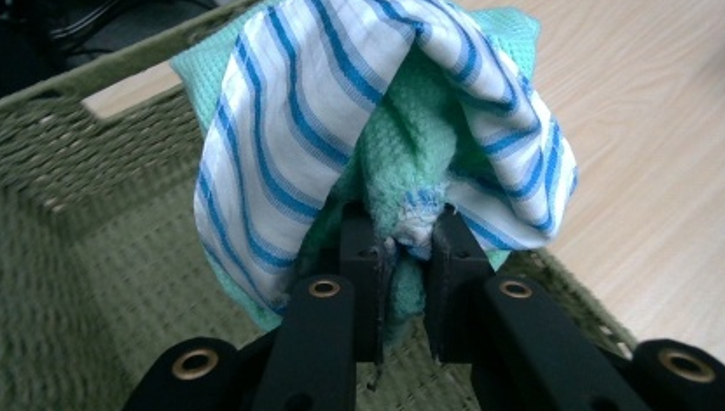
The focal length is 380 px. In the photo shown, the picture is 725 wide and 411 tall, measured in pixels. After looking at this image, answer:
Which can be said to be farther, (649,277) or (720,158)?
(720,158)

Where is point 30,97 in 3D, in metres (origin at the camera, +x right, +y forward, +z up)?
(-0.224, 0.254, 0.073)

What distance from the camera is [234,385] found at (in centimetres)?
5.7

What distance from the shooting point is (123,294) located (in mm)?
302

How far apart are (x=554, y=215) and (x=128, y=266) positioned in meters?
0.33

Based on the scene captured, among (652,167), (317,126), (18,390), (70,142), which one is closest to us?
(317,126)

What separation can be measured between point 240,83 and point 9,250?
264mm

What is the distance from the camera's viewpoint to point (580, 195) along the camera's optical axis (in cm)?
34.1

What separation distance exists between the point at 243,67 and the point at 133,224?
0.30m

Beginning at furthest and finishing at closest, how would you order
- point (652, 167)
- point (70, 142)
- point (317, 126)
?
point (652, 167)
point (70, 142)
point (317, 126)

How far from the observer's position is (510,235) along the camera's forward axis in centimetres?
10.2

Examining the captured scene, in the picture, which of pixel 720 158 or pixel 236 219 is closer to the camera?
pixel 236 219

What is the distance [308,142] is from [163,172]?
32.6 centimetres

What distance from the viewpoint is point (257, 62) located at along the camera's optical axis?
86mm

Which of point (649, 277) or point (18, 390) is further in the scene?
point (649, 277)

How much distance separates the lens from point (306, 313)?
6.5 cm

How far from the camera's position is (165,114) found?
1.055 ft

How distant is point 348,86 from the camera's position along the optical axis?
0.07m

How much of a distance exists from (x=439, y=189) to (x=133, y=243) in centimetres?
31.4

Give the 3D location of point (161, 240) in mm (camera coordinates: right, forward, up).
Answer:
(-171, 323, -30)

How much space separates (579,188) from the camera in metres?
0.34

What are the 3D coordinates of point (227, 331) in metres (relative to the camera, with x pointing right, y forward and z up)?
(-0.103, 0.289, -0.096)

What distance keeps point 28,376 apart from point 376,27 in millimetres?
252
